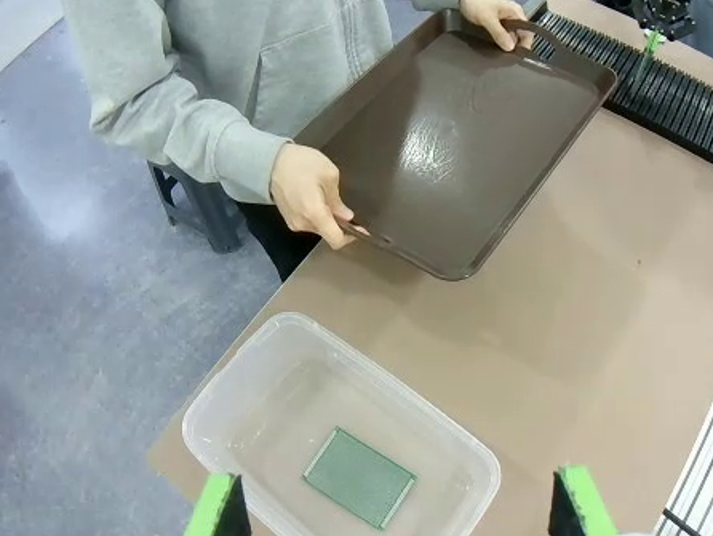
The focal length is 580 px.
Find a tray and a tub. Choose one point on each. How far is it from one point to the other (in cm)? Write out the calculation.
Tray: at (454, 136), depth ≈ 69.5 cm
Tub: at (264, 408), depth ≈ 72.1 cm
Difference in the image plane ≈ 41.9 cm
Depth difference = 72.1 − 69.5 = 2.6 cm
Distance = √(difference in the image plane² + depth difference²) = √(41.9² + 2.6²) = 42.0 cm
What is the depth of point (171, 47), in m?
0.61
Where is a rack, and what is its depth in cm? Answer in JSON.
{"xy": [654, 66], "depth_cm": 95.4}
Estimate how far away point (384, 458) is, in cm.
68.9
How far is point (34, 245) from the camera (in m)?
1.91
